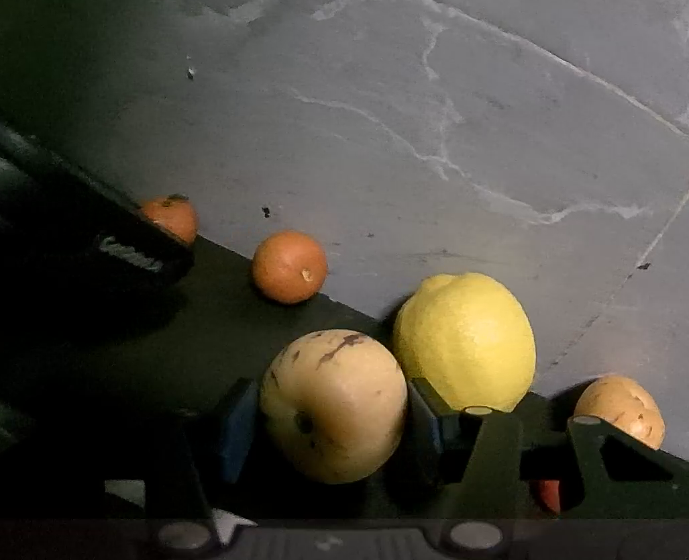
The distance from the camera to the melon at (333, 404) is 5 inches.
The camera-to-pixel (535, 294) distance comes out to 9 inches.
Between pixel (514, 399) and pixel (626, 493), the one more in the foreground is pixel (626, 493).
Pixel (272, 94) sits 8 inches from the camera.
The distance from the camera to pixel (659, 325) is 8 inches.
